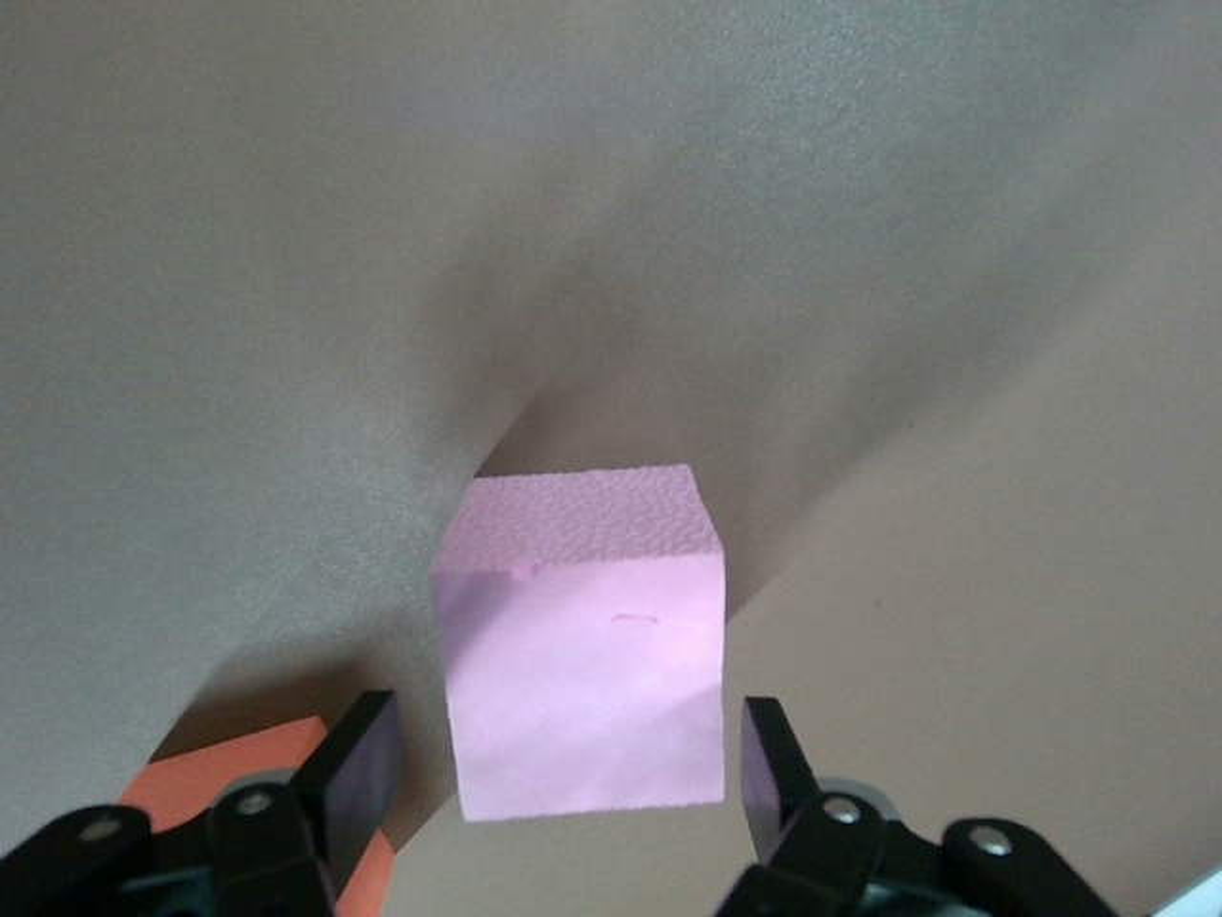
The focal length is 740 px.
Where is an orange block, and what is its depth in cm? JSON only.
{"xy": [176, 788], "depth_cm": 20.8}
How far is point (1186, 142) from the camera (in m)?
0.182
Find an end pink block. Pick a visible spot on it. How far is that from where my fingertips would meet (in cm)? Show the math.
Where the fingertips would meet: at (570, 746), depth ≈ 16.4 cm
End pink block: at (579, 583), depth ≈ 14.9 cm
Forward = object depth - fingertip depth = 14.9 - 16.4 = -1.5 cm
Right of the fingertips ≈ 0.3 cm
Down from the fingertips ≈ -3.9 cm
Straight-line distance = sqrt(forward^2 + right^2 + down^2) = sqrt((-1.5)^2 + 0.3^2 + (-3.9)^2) = 4.2 cm
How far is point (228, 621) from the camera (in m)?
0.215
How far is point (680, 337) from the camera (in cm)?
19.4
